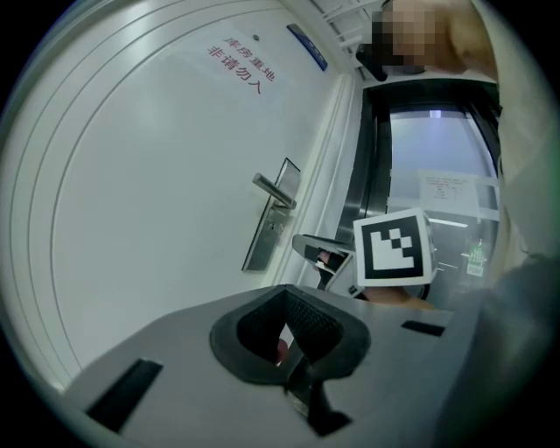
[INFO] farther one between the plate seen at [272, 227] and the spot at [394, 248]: The plate seen at [272, 227]
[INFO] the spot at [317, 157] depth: 16 inches
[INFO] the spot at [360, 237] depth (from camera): 4 inches
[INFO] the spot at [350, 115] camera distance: 22 inches
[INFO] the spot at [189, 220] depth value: 9 inches
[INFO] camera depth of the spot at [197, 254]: 10 inches
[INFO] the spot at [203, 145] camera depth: 8 inches
